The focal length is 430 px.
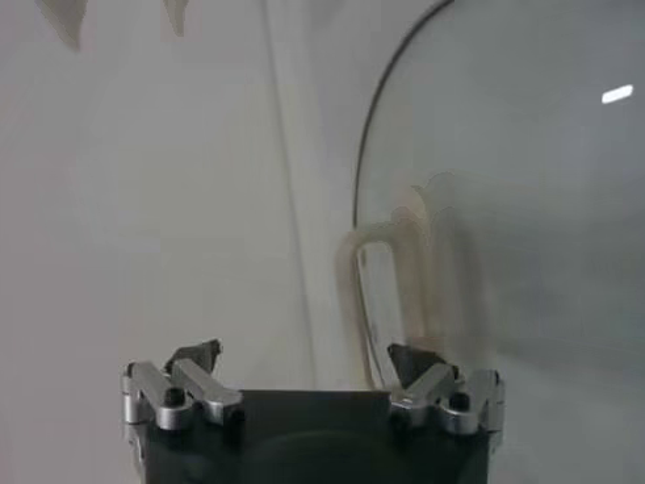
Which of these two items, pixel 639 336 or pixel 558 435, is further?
pixel 558 435

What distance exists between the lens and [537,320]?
0.199m

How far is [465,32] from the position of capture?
21.0 cm

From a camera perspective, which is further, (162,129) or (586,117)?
(162,129)

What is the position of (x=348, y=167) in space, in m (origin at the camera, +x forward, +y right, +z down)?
(0.370, 0.021, -0.063)

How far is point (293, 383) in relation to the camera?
0.566 m

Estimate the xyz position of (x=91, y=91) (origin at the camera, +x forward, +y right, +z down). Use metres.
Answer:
(0.495, -0.277, -0.180)

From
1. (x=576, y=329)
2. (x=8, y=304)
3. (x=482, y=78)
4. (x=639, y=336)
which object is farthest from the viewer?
(x=8, y=304)

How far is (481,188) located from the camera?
8.57 inches

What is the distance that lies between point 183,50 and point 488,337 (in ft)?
1.568

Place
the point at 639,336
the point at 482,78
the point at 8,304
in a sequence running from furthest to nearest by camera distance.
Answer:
the point at 8,304 → the point at 482,78 → the point at 639,336

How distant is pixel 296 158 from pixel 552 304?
14.34 inches

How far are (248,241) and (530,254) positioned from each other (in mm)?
396

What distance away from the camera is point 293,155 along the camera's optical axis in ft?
1.699

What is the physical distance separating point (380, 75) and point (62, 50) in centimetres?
41.3

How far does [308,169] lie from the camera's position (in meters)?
0.477

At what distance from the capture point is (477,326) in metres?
0.240

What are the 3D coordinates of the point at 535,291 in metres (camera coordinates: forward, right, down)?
(0.198, 0.093, 0.022)

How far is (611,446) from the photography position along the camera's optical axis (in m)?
0.177

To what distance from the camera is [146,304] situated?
0.517 m

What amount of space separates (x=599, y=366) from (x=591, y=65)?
0.112 m

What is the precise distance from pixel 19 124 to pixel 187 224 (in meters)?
0.225

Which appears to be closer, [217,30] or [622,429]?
[622,429]
